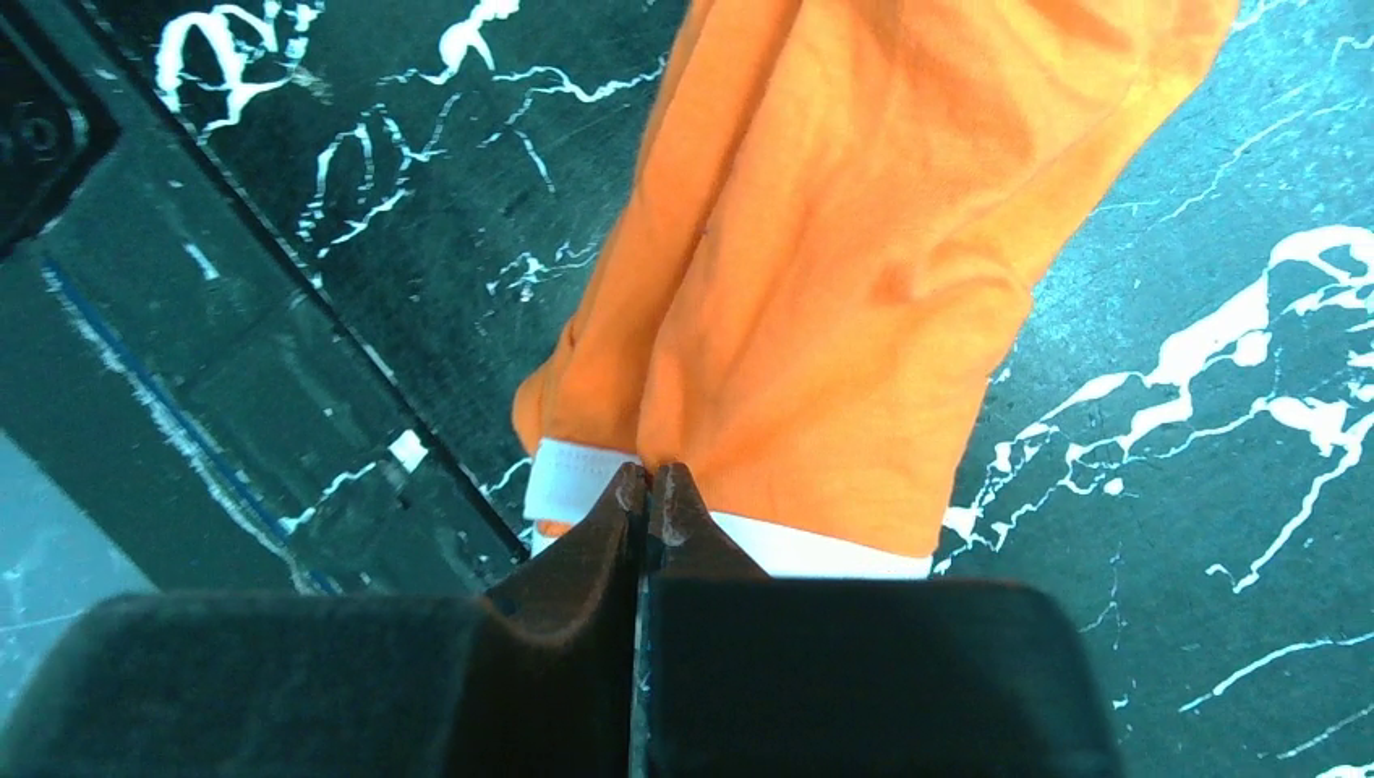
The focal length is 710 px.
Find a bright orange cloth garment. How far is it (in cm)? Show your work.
Pixel: (895, 141)
Edges: (650, 121), (1029, 291)
Size in the image = sqrt((1029 - 650)^2 + (291 - 121)^2) = 415 px
Real size: about 8.3 cm
Distance = focal length * real size / size in the image = 710 * 8.3 / 415 = 14.2 cm
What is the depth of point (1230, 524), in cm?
17.4
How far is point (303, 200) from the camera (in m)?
0.19
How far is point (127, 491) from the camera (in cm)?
22.6
